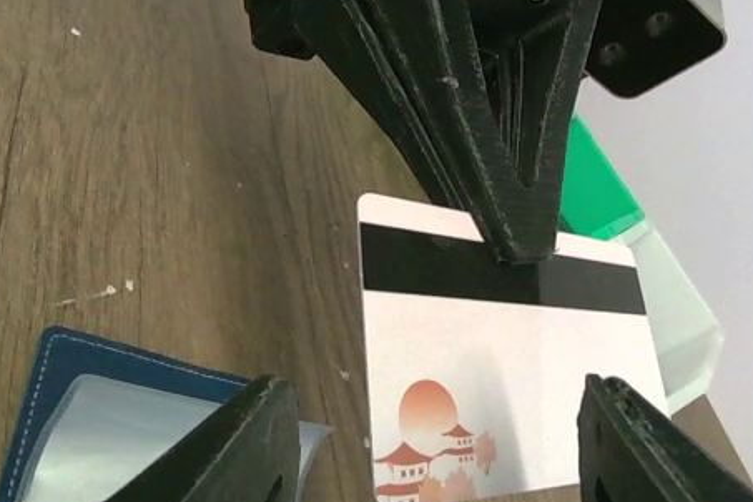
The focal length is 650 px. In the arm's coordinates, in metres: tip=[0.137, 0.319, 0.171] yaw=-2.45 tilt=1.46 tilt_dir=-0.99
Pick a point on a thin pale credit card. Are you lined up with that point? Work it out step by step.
Thin pale credit card: at (482, 346)
Spot straight below the gripper: (378, 453)
Offset right in the picture ≈ 0.015 m
Offset up in the picture ≈ 0.025 m
Picture right, in the arm's axes = (cos(yaw), sin(yaw)) = (cos(-2.45), sin(-2.45)) = (-0.770, -0.638)
Picture up, in the arm's axes = (-sin(yaw), cos(yaw)) = (0.638, -0.770)
Move = offset right · picture right + offset up · picture up = 0.015 · (-0.770, -0.638) + 0.025 · (0.638, -0.770) = (0.004, -0.029) m
Target = tip + move = (0.137, 0.319) + (0.004, -0.029) = (0.141, 0.290) m
Distance to move = √(0.004² + (-0.029)²) = 0.029 m
Lined up (within 0.02 m)? 0.029 ≥ 0.02, so no
